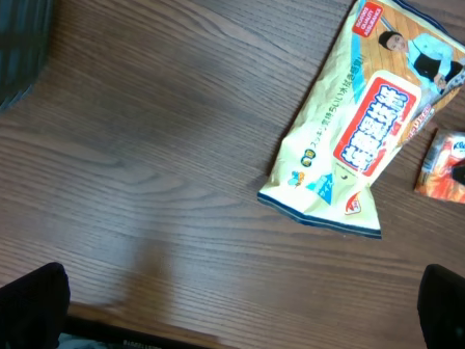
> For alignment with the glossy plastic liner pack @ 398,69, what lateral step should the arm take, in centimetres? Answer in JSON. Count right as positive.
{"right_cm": 14}
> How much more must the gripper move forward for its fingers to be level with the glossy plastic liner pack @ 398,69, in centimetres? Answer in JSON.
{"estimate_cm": 24}
